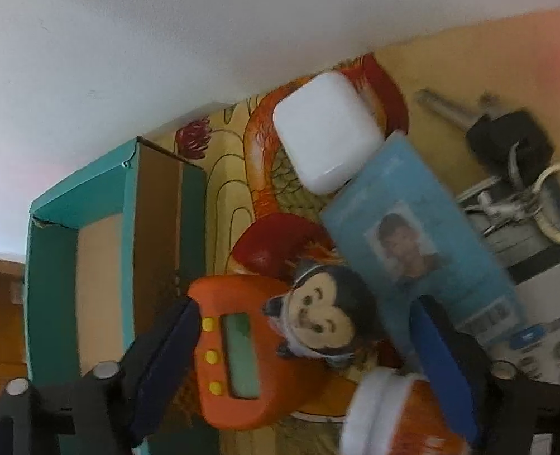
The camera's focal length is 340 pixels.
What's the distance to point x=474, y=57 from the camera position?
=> Estimated at 6.2 in.
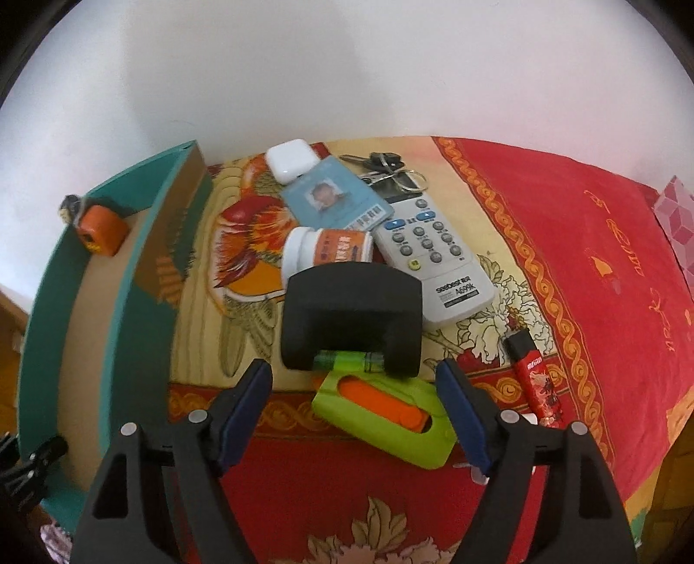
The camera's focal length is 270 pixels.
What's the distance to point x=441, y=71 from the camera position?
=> Estimated at 7.4 in.
